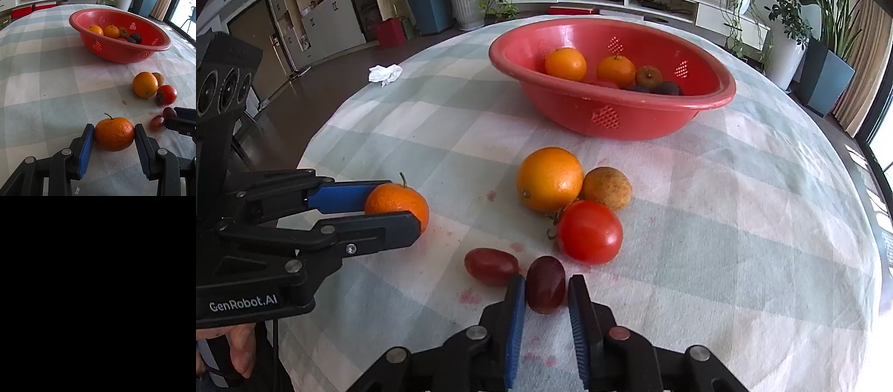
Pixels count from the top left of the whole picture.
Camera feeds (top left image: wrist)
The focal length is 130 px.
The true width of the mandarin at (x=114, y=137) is 3.7 cm.
